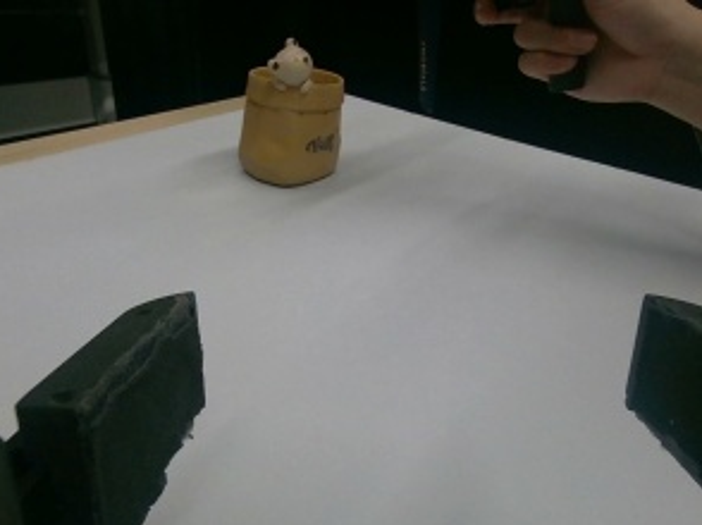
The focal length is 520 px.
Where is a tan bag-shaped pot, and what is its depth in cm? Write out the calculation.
Pixel: (290, 137)
Opposite edges: (287, 185), (292, 90)
Size in pixels = sqrt((292 - 287)^2 + (185 - 90)^2) = 95 px
Actual size: about 7.1 cm
Distance from the camera = focal length * actual size / size in pixels = 520 * 7.1 / 95 = 38.9 cm
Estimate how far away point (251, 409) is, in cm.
22.0
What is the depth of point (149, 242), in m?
0.321
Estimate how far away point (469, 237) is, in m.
0.380
